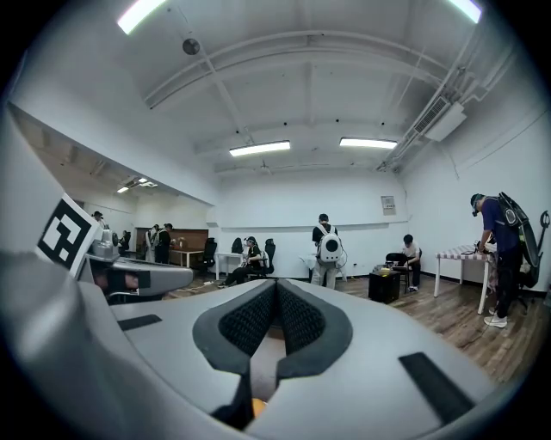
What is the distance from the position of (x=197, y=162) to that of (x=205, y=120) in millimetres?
1274

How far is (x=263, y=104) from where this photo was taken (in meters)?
2.160

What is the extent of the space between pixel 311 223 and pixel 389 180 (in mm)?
2997

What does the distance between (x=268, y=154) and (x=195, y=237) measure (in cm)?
391.0

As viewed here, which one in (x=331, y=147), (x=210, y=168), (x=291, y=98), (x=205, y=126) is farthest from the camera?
(x=210, y=168)

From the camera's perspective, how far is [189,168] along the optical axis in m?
3.012

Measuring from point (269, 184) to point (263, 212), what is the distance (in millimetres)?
955

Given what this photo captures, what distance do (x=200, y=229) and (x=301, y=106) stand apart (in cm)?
485.8

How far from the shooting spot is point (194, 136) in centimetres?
281.1

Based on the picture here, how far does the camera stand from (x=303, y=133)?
2.863 meters

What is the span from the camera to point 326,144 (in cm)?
313.7

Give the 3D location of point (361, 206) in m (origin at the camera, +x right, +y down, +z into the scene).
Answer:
(2.517, -0.273, 3.487)

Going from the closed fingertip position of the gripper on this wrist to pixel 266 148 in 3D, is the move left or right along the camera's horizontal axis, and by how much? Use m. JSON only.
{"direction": "left", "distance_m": 0.201}

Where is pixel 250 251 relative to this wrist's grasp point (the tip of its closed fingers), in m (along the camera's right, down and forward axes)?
(-0.647, 0.866, 3.167)

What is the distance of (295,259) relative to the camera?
367.1 cm

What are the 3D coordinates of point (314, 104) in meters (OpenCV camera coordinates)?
(0.749, -2.183, 2.044)

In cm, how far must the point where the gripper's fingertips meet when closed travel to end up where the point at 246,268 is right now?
324.9

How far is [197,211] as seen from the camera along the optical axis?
4.572m

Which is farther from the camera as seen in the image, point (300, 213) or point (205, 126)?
point (300, 213)

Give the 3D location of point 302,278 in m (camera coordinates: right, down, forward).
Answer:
(0.757, 1.796, 3.522)

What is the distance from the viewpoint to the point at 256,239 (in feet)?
13.141

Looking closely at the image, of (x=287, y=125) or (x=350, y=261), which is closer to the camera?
(x=287, y=125)

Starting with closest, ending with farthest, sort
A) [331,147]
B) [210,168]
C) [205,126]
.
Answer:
[205,126], [331,147], [210,168]

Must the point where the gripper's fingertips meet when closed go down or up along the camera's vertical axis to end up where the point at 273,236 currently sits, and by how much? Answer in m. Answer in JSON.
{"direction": "down", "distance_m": 0.582}

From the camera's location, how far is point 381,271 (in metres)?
1.964

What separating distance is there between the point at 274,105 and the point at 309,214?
2.906m

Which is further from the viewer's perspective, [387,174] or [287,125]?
[387,174]
